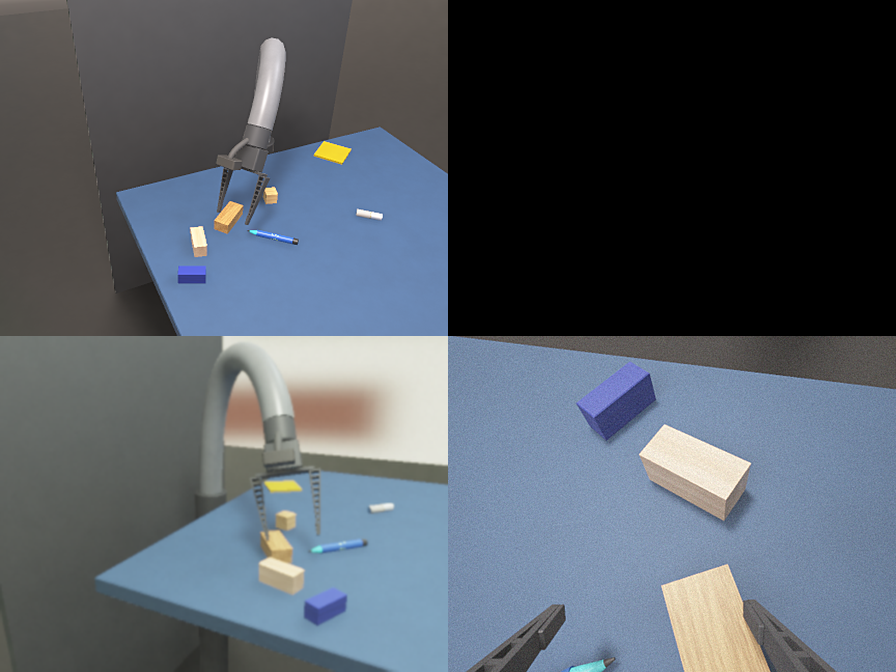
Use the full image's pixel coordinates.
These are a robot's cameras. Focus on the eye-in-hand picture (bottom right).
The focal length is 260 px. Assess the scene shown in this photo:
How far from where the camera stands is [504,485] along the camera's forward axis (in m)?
0.233

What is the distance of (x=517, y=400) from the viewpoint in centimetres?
28.4

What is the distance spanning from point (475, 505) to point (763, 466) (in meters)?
0.245

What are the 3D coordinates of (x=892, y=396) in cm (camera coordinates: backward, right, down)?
(-21.4, 17.5, -8.5)

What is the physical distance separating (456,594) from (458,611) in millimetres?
13

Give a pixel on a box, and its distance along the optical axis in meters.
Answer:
[617,400], 0.221 meters

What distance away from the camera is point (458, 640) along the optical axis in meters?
0.176

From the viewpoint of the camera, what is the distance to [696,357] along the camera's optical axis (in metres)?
1.363

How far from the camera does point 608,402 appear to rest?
0.218 meters

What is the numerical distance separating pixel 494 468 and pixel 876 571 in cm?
31.1

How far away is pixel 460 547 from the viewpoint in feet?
0.693

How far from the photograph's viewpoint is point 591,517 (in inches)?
8.09

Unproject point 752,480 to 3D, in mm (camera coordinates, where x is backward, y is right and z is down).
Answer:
(-199, 61, -17)

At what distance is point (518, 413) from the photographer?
275mm

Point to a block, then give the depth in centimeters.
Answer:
[720,652], 12.6 centimeters
